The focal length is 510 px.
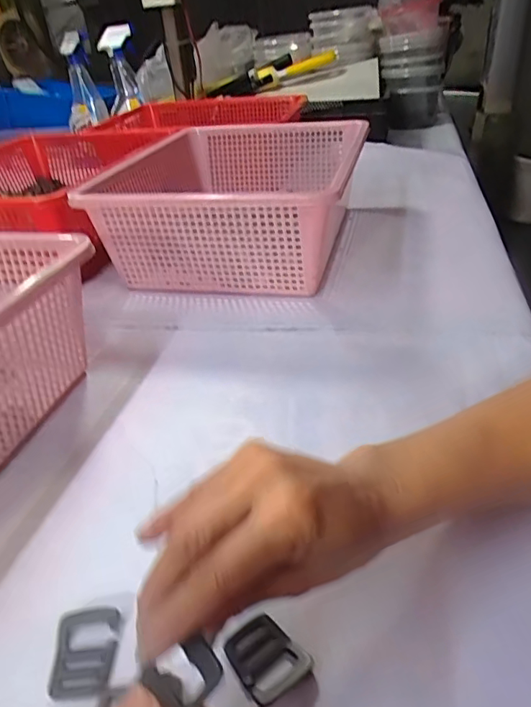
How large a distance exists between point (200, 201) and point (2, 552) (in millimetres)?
354

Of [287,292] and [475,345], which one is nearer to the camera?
[475,345]

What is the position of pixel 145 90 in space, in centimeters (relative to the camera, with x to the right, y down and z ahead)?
(-31.1, -68.4, 132.4)

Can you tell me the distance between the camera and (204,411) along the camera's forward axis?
1.442 ft

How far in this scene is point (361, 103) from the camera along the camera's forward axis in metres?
1.074

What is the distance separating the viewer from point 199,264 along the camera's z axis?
1.933 feet

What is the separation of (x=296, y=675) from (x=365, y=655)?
3.6cm

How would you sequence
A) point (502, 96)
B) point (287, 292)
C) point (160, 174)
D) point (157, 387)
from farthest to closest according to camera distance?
point (502, 96), point (160, 174), point (287, 292), point (157, 387)

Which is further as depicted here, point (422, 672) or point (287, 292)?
point (287, 292)

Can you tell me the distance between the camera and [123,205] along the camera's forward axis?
544 millimetres

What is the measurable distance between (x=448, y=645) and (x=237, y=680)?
10.7 centimetres

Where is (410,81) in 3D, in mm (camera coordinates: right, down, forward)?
(347, -653, 1221)

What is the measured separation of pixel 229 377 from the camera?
1.544 ft

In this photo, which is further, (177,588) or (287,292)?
(287,292)

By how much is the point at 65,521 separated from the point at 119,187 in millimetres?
459

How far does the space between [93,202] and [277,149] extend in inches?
15.04

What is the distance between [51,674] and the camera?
26.1 centimetres

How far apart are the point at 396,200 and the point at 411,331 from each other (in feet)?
1.392

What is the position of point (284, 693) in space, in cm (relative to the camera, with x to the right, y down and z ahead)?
(0.9, 16.4, 24.6)

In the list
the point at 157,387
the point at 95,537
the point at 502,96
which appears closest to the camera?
the point at 95,537

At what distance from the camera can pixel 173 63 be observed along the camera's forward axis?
1.054 m

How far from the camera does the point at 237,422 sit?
1.419 ft

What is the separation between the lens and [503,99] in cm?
233.6
